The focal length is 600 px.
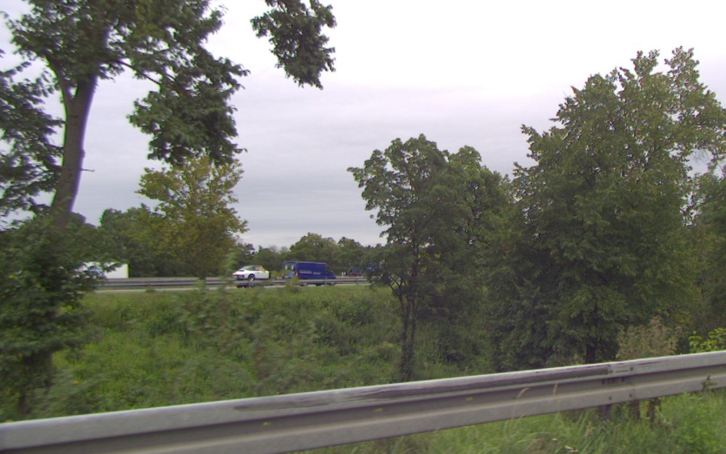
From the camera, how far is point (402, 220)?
109 ft

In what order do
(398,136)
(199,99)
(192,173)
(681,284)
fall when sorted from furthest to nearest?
1. (192,173)
2. (398,136)
3. (681,284)
4. (199,99)

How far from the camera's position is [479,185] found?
43.2 metres

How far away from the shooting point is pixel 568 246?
19.2m

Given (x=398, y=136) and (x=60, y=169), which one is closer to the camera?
(x=60, y=169)

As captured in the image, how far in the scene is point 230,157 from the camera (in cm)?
999

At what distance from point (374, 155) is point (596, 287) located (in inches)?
747

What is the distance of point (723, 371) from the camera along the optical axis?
16.3ft

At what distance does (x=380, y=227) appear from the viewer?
3635 centimetres

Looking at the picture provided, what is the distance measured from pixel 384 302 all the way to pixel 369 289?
3.17 metres

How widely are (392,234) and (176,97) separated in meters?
29.6

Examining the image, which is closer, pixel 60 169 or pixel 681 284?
pixel 60 169

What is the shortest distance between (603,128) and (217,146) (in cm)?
1502

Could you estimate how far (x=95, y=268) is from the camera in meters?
9.07

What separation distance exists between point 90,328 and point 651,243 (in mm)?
17055

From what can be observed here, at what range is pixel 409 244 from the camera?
33425mm

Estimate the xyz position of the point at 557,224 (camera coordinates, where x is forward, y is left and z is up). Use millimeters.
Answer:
(19950, -6667, 103)

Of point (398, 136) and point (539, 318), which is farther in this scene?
point (398, 136)

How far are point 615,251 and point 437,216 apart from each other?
1532cm

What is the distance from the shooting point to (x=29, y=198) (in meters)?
9.45

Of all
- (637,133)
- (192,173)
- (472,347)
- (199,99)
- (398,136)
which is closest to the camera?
(199,99)

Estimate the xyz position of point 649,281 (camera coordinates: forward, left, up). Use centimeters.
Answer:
(1882, -941, -169)

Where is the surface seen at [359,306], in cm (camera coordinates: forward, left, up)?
(4594, 18, -584)
